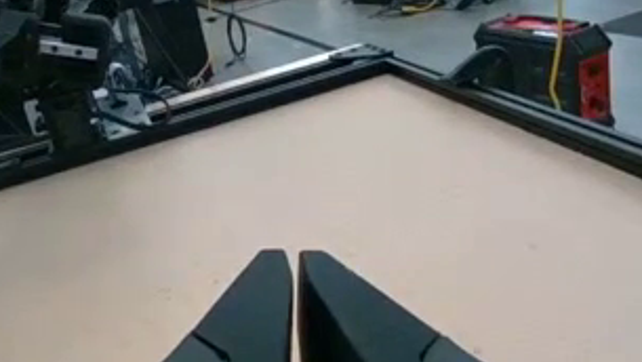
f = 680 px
How far does the surface at [259, 295] lie from the point of view of this shot? -> Looks like 8.7 cm.
Tell me the distance between the camera and the surface at [594, 285]. -> Roughly 37.1 cm.
How far back from the lens is the surface at [38, 158]? -> Roughly 68.9 cm from the viewpoint.
whats closer to the camera the surface at [630, 226] or the surface at [213, 196] -> Pretty sure it's the surface at [630, 226].
Compute the depth of the surface at [171, 230] in camera coordinates. -> Roughly 50.6 cm from the viewpoint.
Find the depth of the surface at [17, 270]. -> Estimated at 48.3 cm.
The surface at [171, 230] from the surface at [259, 295], distance? -> My estimate is 43.3 cm.
